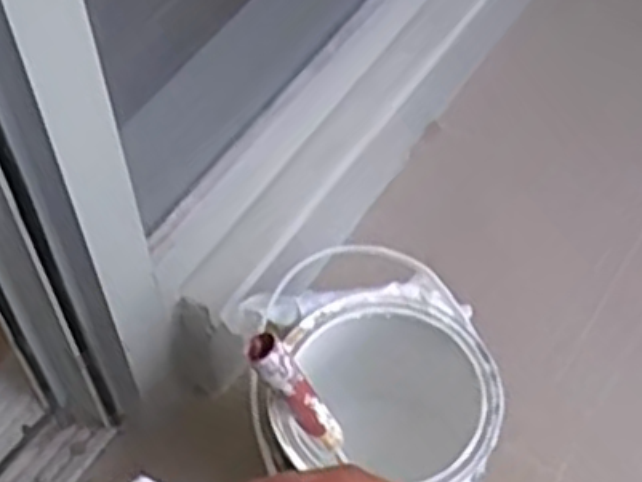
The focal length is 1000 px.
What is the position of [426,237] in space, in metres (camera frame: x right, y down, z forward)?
(0.106, -0.003, 1.003)

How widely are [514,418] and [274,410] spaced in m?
0.299

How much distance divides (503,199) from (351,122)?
187 mm

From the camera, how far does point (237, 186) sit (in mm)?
851

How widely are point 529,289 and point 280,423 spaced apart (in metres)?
0.367

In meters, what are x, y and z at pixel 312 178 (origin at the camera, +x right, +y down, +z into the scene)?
(-0.007, -0.057, 0.913)

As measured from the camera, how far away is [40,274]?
2.324ft

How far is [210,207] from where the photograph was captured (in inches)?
32.84

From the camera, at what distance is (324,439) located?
0.706 metres

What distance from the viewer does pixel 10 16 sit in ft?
1.694

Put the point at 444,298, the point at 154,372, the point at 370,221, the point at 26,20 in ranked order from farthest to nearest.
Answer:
the point at 370,221 → the point at 154,372 → the point at 444,298 → the point at 26,20

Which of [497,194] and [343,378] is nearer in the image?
[343,378]

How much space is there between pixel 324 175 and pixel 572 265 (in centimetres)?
26.9

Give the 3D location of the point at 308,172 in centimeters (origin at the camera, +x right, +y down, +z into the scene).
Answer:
(-1.2, -6.2, 91.1)

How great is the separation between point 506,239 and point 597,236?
3.63 inches

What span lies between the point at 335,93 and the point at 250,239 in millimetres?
183

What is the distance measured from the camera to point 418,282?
2.512ft

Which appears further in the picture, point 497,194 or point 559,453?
point 497,194

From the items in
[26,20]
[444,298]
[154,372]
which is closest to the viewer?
[26,20]

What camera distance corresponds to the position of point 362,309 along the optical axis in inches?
29.70

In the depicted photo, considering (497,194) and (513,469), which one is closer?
(513,469)

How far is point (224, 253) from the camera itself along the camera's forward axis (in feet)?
2.734

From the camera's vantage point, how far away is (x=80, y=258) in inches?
28.03
